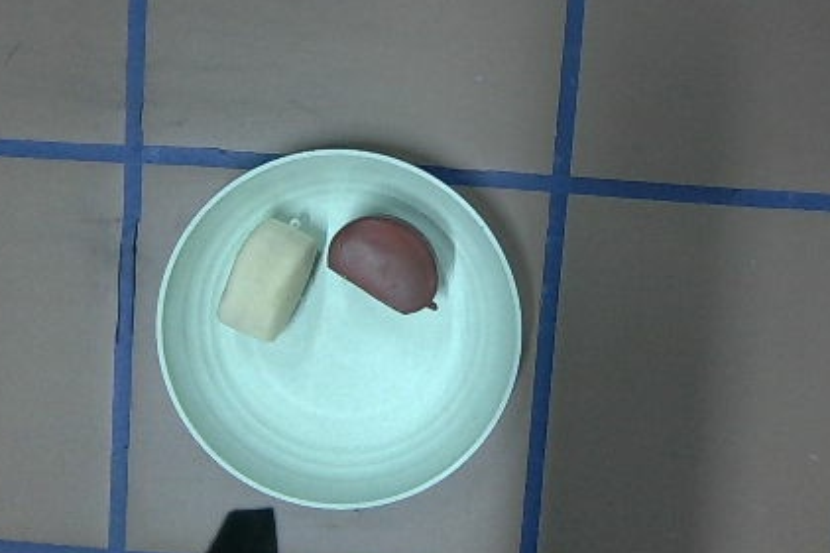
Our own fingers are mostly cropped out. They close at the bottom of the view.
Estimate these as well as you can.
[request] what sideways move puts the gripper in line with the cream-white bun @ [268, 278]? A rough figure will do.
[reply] left: 5 inches
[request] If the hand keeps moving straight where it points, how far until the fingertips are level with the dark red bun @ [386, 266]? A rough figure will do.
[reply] around 13 inches
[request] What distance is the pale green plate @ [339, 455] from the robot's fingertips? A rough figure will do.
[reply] around 15 inches
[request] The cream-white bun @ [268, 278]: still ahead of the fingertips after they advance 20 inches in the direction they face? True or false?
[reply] false
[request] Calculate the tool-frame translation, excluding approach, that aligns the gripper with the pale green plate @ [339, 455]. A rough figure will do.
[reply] left: 4 inches, down: 5 inches
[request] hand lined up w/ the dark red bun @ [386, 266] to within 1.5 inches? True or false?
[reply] false
